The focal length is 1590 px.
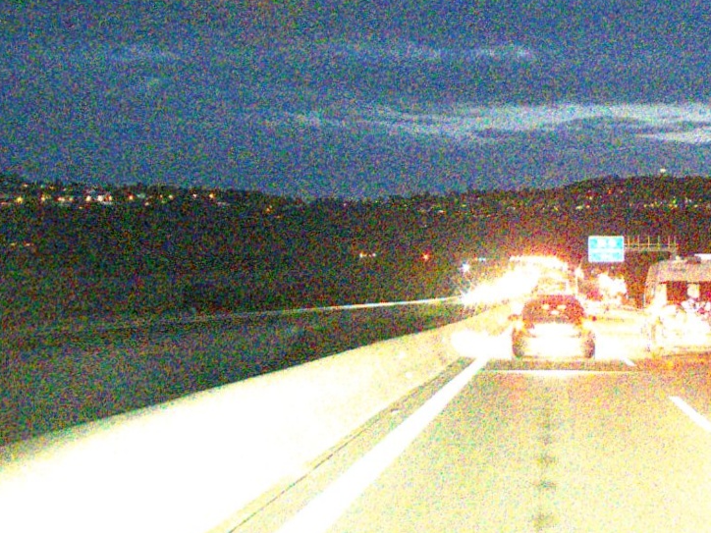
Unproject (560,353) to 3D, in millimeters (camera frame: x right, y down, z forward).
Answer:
(4091, 1681, 31674)

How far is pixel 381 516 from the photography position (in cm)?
1097

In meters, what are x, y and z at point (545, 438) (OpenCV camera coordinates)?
(2.05, 1.78, 17.06)

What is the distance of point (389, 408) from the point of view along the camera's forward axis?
21306mm

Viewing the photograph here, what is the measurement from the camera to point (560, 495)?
1219cm

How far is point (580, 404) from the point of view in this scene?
22.4 meters

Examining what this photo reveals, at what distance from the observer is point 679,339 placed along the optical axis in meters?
37.8

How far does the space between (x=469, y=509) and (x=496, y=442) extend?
5.24 m

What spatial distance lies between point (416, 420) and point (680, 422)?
323cm

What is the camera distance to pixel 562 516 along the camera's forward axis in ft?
36.3

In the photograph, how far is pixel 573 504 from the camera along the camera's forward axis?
11611 mm

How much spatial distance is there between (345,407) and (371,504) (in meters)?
6.18

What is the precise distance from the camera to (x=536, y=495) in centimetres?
1215

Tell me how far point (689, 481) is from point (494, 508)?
240cm

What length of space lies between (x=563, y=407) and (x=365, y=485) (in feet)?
30.3

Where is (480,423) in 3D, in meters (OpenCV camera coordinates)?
(1.49, 1.79, 18.82)

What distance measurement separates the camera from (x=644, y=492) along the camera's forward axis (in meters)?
12.2

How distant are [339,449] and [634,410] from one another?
6.55 meters
